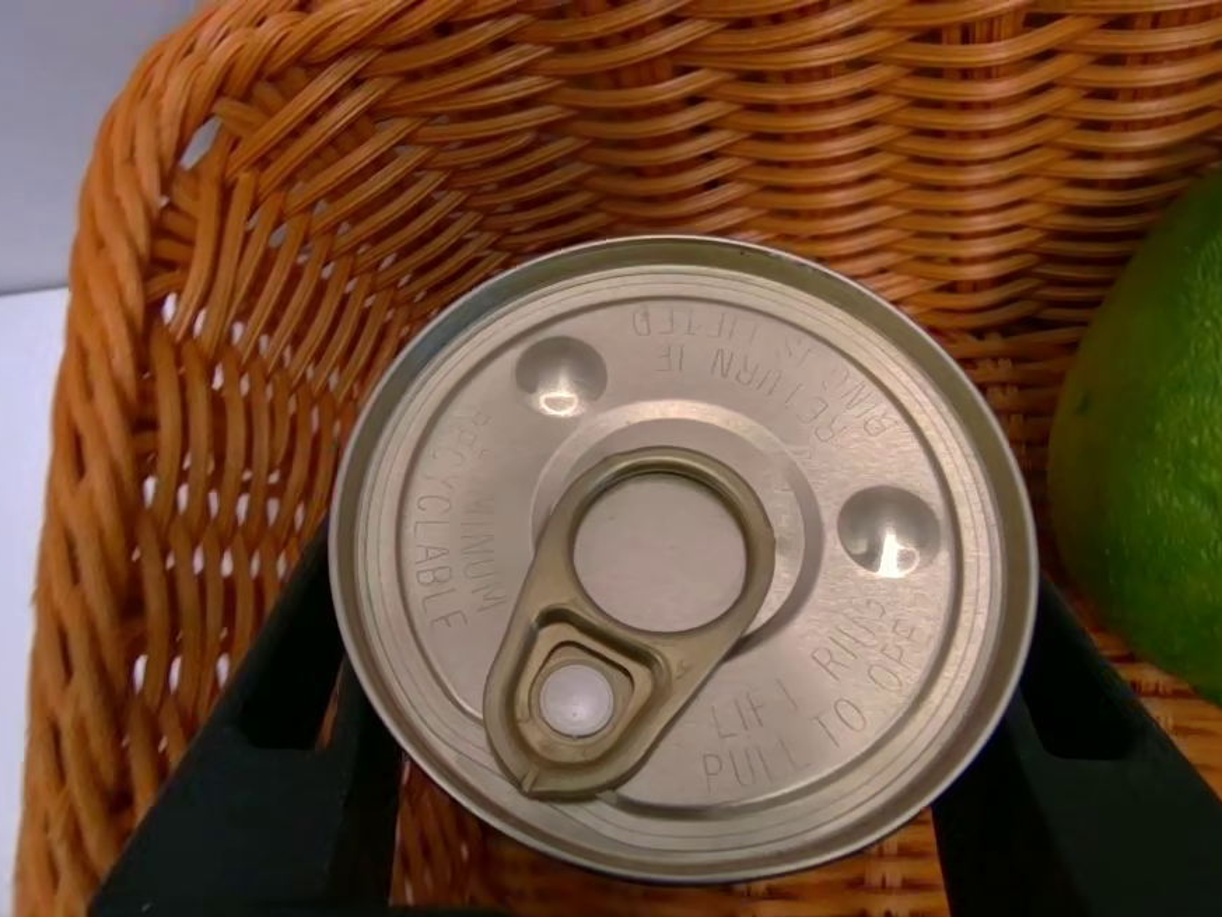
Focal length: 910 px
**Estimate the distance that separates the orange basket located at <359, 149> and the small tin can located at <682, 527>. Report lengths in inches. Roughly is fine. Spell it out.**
four inches

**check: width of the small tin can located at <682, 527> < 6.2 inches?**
yes

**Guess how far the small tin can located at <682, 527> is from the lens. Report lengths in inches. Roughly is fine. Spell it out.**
three inches

